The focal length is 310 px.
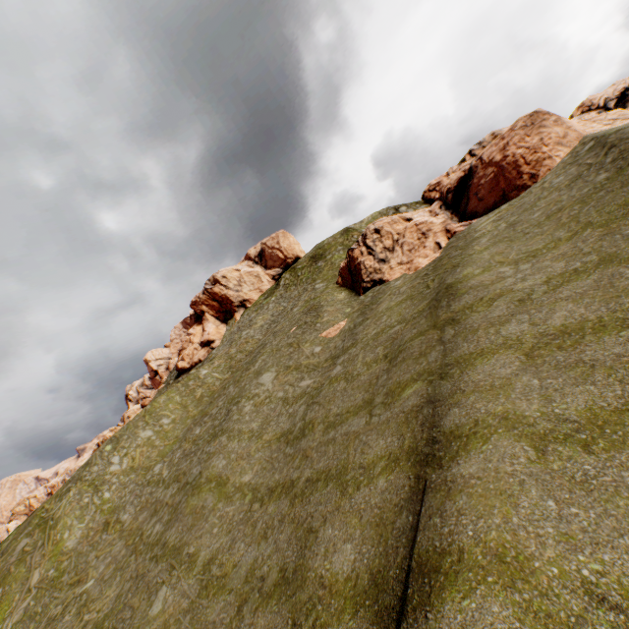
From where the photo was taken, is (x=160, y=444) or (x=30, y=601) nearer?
(x=30, y=601)

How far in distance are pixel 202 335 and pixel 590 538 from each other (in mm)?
62099

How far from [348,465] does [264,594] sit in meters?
4.26

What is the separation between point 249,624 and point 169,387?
55.8 metres

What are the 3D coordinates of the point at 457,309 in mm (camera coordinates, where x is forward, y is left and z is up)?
(13438, -6110, 231)

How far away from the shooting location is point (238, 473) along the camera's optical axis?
1702cm

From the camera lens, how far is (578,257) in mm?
11117

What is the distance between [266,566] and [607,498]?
9.47m

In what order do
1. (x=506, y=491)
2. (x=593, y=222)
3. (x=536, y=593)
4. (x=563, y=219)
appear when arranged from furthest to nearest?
(x=563, y=219), (x=593, y=222), (x=506, y=491), (x=536, y=593)

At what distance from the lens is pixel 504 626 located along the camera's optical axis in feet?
13.4

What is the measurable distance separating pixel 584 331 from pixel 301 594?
9.92 m

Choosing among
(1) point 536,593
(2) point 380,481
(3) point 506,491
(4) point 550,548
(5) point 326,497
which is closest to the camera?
(1) point 536,593

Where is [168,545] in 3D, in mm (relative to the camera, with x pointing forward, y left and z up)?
(15266, 7084, -11235)

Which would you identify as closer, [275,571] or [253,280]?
[275,571]

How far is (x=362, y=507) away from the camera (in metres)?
8.83

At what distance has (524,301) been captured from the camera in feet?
35.8

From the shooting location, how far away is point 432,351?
12.4 metres

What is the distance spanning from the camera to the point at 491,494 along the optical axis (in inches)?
230

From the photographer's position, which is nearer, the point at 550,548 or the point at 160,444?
the point at 550,548

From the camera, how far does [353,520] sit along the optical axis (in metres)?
8.71

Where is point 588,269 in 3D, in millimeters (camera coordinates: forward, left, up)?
(10227, -8900, 1454)

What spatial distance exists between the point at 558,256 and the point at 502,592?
39.0 ft

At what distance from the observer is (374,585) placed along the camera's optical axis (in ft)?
21.6
